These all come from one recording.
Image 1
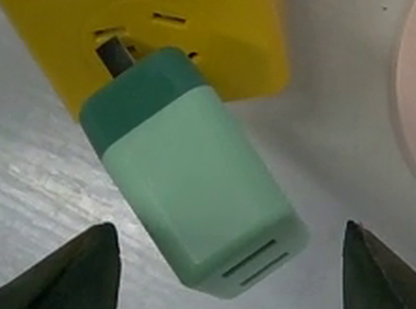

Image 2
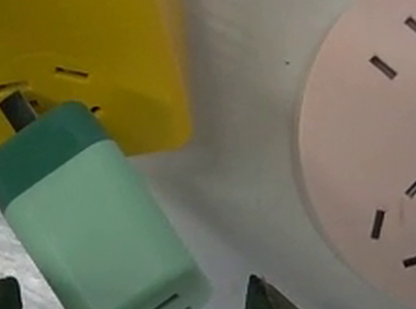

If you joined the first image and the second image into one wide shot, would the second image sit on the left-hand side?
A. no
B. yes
A
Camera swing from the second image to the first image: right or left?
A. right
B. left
B
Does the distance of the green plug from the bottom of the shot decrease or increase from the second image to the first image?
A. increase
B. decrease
A
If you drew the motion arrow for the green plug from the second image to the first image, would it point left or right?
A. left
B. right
B
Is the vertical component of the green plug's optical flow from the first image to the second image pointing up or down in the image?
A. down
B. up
A
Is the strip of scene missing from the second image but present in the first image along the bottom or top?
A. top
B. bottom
B
